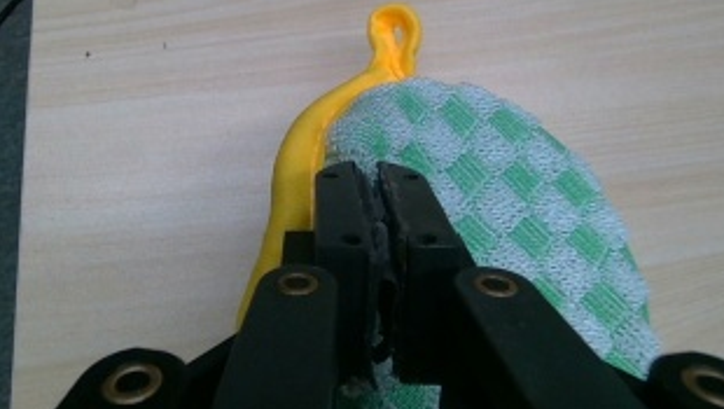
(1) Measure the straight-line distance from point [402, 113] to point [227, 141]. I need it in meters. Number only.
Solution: 0.061
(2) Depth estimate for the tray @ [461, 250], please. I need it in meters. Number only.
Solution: not in this picture
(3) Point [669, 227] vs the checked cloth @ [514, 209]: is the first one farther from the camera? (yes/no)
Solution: yes
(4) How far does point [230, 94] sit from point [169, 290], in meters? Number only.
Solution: 0.069
